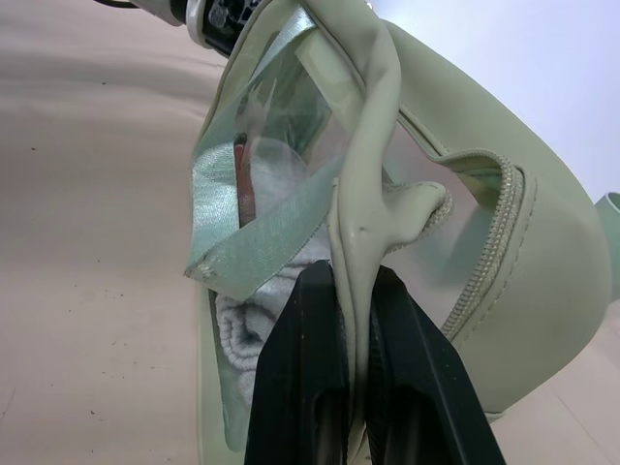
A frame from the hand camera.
Depth check: which is nearer the camera, the spot at pixel (469, 196) or the spot at pixel (56, 392)?
The spot at pixel (469, 196) is in front.
Calculate the distance from the spot at pixel (498, 235) to the spot at (364, 193).
Close to 0.030 m.
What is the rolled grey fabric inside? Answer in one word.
pouch
From the viewpoint of this shot, is the zipper at (489, 237) under 0.2 m away?
Yes.
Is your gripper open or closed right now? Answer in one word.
closed
distance from the zipper at (489, 237) to the spot at pixel (318, 78)?
Around 0.092 m, point to point.
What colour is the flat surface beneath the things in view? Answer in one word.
beige
